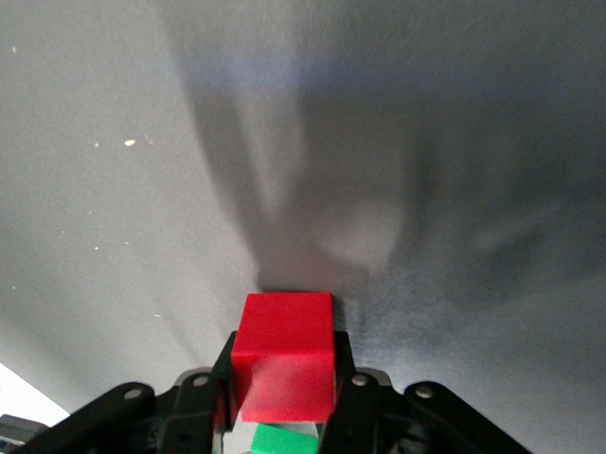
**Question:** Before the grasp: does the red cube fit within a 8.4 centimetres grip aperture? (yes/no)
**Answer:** Yes.

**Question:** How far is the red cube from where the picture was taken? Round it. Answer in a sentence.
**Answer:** The photo places the red cube at a depth of 12 centimetres.

